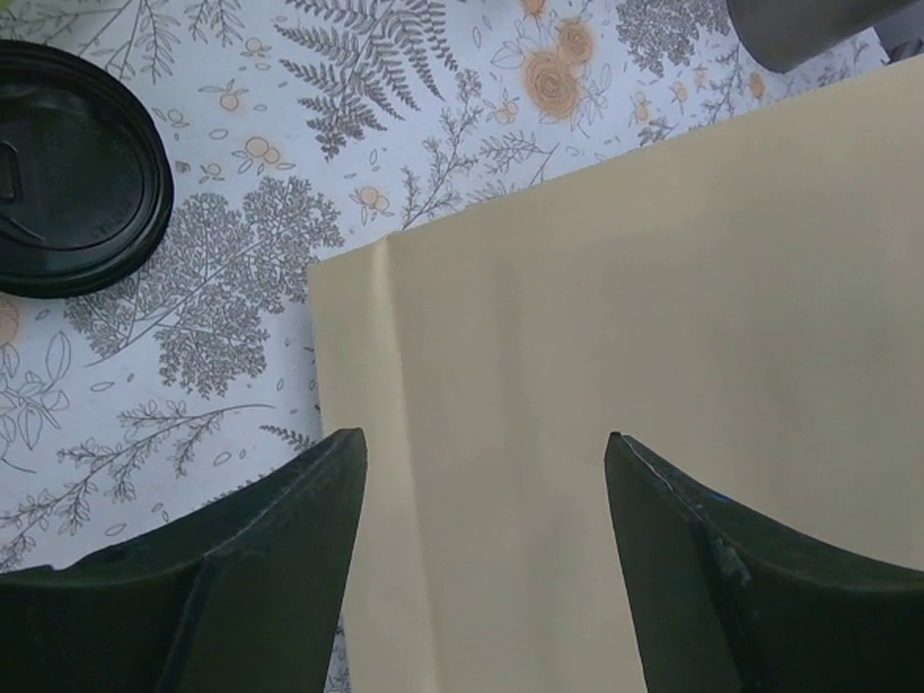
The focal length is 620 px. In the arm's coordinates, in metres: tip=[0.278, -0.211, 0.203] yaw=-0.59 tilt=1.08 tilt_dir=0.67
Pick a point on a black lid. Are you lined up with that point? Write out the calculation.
Black lid: at (85, 170)
Going straight down, the gripper lands at: (302, 444)
Error right in the picture ≈ -0.098 m
Error up in the picture ≈ 0.107 m
Picture right, in the arm's axes = (cos(yaw), sin(yaw)) = (cos(-0.59), sin(-0.59)) = (0.831, -0.556)
Picture up, in the arm's axes = (-sin(yaw), cos(yaw)) = (0.556, 0.831)
Move = error right * picture right + error up * picture up = -0.098 * (0.831, -0.556) + 0.107 * (0.556, 0.831) = (-0.022, 0.143) m
New position = tip + move = (0.278, -0.211) + (-0.022, 0.143) = (0.256, -0.068) m
Length of the move = sqrt((-0.022)^2 + 0.143^2) = 0.145 m
Lined up (within 0.02 m)? 0.145 >= 0.02, so no
